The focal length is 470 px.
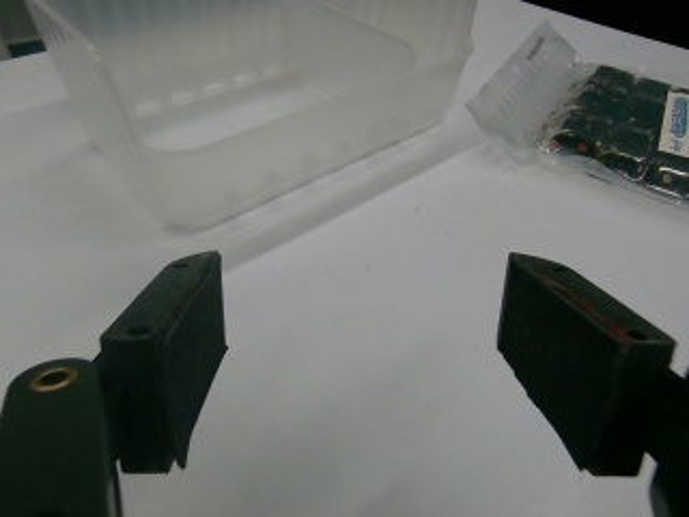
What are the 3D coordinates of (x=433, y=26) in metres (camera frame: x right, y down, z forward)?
(0.059, -0.154, 0.313)

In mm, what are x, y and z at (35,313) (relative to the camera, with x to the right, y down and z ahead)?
(-135, 24, 196)

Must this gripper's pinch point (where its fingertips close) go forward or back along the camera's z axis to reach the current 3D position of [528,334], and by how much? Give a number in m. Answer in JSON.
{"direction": "back", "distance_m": 0.020}

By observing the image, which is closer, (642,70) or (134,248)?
(134,248)

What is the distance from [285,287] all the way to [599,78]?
11.71 inches

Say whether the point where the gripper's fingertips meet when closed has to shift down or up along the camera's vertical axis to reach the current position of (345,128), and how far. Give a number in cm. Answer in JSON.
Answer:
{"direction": "up", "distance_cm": 8.0}

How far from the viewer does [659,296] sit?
234mm

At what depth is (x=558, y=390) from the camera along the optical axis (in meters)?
0.085

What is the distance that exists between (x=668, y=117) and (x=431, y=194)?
0.179 meters

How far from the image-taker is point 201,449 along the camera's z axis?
0.533 ft

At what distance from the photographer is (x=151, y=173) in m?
0.204

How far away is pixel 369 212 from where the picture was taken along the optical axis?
260mm

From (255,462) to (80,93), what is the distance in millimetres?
198

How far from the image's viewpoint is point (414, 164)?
29.5cm

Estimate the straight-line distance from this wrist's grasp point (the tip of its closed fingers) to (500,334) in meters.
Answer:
0.035

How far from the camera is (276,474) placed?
0.520 feet

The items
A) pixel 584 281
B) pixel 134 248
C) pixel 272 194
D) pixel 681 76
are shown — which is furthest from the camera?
pixel 681 76

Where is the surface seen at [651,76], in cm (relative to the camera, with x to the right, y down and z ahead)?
(26.5, -15.8, 41.7)

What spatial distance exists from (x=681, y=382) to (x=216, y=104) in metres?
0.321

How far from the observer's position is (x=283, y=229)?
24.5 cm

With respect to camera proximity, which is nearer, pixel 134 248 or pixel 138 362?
pixel 138 362

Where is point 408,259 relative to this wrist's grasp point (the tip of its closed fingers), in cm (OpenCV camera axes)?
(2.8, -0.7, 12.3)

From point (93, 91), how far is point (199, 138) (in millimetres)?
99

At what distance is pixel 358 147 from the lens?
28.0 cm

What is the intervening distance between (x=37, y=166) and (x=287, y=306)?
18.3 cm

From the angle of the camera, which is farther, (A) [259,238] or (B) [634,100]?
(B) [634,100]

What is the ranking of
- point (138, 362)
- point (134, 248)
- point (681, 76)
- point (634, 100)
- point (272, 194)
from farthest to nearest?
point (681, 76) → point (634, 100) → point (272, 194) → point (134, 248) → point (138, 362)
